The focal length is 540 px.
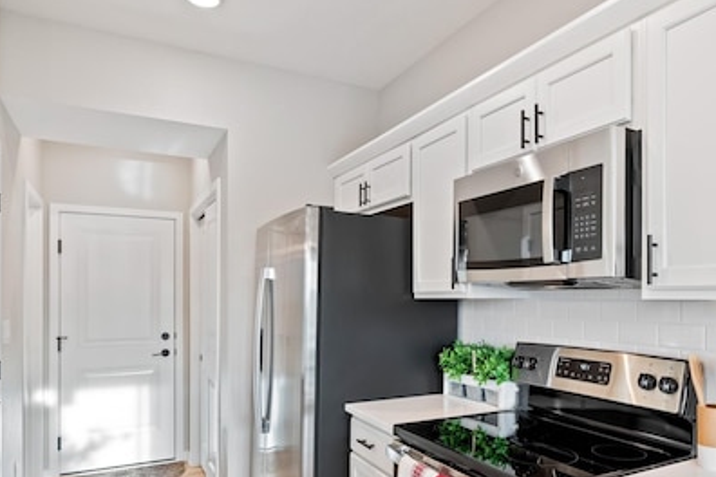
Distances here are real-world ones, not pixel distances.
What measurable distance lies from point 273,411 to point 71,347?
2575 mm

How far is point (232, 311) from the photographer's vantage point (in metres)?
3.31

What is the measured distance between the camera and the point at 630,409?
1743 millimetres

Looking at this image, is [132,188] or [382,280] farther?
[132,188]

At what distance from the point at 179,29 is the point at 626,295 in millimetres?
2638

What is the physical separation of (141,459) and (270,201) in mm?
2654

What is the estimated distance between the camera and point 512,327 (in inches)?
94.4

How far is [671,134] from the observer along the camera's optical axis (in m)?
1.40

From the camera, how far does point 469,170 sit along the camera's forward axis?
7.35 ft

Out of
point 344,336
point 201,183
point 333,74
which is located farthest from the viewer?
point 201,183

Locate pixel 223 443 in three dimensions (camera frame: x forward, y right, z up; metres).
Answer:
(3.33, -0.81, -1.26)

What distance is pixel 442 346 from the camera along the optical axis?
269 cm

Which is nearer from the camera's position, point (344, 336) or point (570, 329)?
point (570, 329)

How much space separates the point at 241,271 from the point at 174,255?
173 centimetres

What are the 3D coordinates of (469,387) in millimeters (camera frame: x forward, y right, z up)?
(2438, 521, -696)

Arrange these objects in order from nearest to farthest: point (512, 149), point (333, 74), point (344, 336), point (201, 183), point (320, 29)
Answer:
point (512, 149), point (344, 336), point (320, 29), point (333, 74), point (201, 183)

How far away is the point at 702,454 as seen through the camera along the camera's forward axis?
1.42m

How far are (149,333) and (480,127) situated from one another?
141 inches

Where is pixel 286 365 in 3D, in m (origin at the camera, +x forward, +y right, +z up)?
(2.59, -0.33, -0.61)

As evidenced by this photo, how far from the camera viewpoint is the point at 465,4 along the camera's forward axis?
2722 mm

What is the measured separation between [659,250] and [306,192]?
2.45 metres

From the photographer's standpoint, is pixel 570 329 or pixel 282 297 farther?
pixel 282 297

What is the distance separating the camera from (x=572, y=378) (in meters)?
1.97
